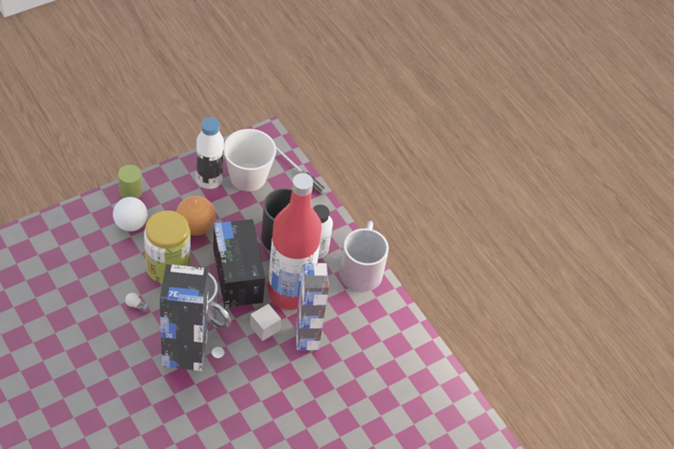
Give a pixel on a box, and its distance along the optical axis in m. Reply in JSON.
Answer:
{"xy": [239, 263], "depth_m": 2.055}

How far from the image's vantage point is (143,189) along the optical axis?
2222mm

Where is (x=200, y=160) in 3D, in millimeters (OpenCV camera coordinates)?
(-236, -111, 2179)

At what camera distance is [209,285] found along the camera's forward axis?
6.734 feet

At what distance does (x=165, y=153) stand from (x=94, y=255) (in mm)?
942

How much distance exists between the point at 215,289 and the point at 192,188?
281 mm

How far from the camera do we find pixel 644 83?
3334mm

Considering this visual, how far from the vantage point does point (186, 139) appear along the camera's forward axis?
3076mm

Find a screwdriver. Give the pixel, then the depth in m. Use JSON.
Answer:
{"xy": [316, 184], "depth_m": 2.245}

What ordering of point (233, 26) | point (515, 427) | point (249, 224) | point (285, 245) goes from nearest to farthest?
point (285, 245)
point (249, 224)
point (515, 427)
point (233, 26)

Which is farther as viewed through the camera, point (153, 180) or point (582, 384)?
point (582, 384)

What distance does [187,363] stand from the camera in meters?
2.002

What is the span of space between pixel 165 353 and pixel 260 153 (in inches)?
17.54

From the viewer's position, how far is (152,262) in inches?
81.38

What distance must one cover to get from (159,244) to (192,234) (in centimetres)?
13.7

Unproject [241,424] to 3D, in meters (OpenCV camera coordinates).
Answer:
(-0.149, 0.313, 1.970)

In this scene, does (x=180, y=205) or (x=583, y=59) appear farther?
(x=583, y=59)

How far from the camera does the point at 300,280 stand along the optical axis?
203.4 cm

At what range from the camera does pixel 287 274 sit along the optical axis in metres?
2.019
